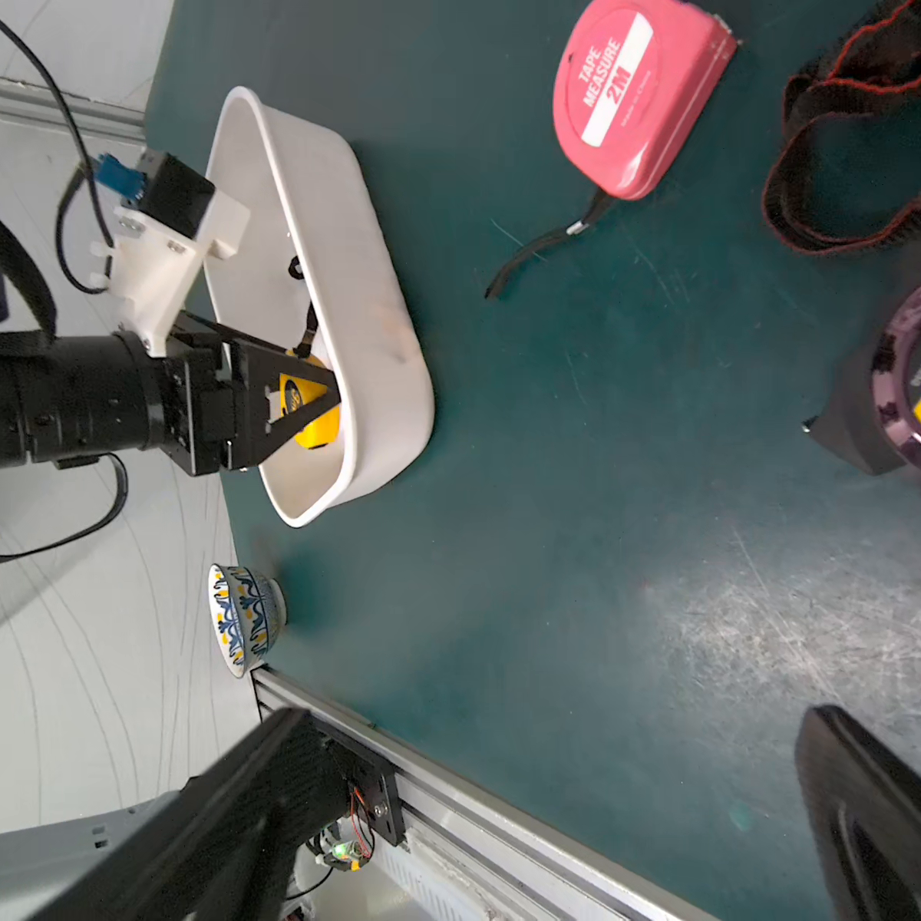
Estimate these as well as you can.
Relative to my fingertips, how far to the side is the pink tape measure at 649,52? Give it in inches. Tell me briefly.
Answer: 1.3 inches to the right, more or less.
State the up/down offset of the pink tape measure at 649,52 from the gripper's pointing line in the gripper frame. Give it in inches. Tell me briefly.
Answer: Moving 4.9 inches up aligns it.
Would moving the gripper 20 inches in its pointing direction leave it still before the pink tape measure at 649,52?
Answer: no
